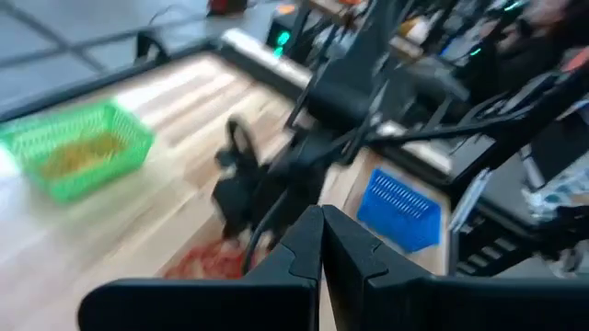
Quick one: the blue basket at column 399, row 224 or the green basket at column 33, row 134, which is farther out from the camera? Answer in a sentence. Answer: Measured from the camera, the farther of the green basket at column 33, row 134 and the blue basket at column 399, row 224 is the blue basket.
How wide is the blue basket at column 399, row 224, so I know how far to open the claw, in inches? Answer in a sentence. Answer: The width across the blue basket at column 399, row 224 works out to 6.4 in.
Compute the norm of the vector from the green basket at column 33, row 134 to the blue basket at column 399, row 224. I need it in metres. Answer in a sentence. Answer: The Euclidean distance from the green basket at column 33, row 134 to the blue basket at column 399, row 224 measures 0.572 m.
